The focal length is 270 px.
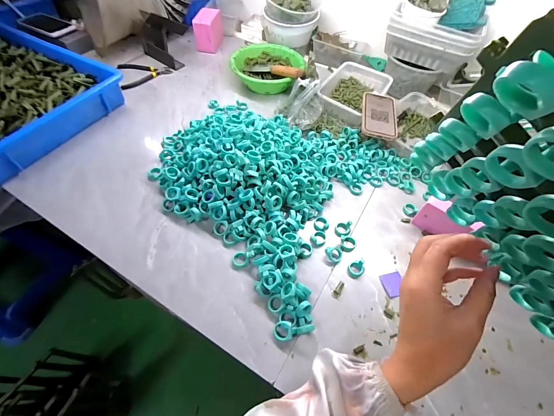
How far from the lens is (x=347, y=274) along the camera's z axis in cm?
47.1

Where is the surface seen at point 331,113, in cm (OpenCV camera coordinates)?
(14.1, -24.7, 71.4)

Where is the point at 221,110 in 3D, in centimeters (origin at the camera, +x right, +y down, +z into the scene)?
(-14.1, -25.1, 70.1)

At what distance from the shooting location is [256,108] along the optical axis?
2.386 feet

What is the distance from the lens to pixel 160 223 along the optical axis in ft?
1.660

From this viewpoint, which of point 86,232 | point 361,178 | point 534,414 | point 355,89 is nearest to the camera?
point 534,414

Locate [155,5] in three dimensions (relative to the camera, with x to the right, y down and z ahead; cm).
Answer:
(-35.6, -59.5, 80.3)

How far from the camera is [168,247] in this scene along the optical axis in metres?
0.480

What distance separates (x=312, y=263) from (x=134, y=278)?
0.298 m

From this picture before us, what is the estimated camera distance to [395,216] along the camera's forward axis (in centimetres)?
54.4

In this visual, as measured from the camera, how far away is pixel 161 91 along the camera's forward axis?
2.457 feet

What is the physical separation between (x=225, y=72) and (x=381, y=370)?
83.9cm

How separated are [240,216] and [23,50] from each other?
78.8cm

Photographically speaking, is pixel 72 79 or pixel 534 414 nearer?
pixel 534 414

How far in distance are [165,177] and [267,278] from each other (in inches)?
11.35

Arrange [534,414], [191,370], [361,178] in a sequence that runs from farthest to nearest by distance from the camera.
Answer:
[191,370] → [361,178] → [534,414]

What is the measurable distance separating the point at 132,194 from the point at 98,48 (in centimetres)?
58.0

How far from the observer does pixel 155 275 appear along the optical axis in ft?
1.462

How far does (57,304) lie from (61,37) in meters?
1.010

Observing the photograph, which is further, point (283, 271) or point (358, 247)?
point (358, 247)

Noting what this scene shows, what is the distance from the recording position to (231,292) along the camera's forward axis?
44.0 cm

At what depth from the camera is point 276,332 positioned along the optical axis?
0.411 m

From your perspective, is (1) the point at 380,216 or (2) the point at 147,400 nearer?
(1) the point at 380,216
